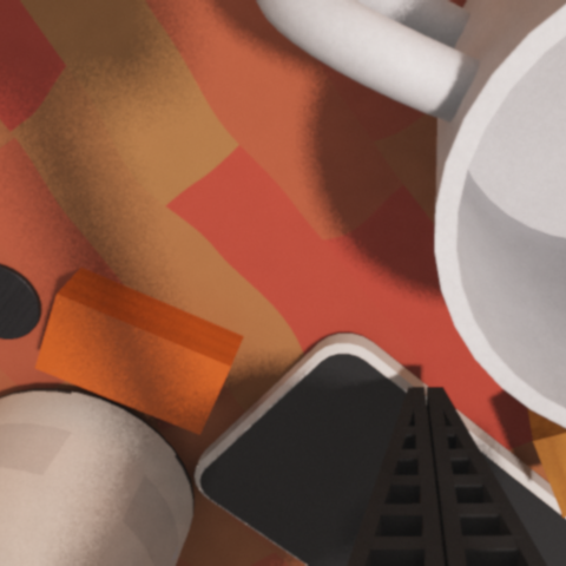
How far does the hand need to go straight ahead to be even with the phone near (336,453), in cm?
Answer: 1.0 cm
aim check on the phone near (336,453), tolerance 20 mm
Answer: no
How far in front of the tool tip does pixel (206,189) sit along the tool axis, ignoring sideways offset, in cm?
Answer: 1.7 cm
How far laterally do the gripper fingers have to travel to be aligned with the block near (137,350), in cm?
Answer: left: 7.4 cm
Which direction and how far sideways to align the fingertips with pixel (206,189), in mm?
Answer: left: 55 mm
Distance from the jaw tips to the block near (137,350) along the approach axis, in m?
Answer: 0.006 m
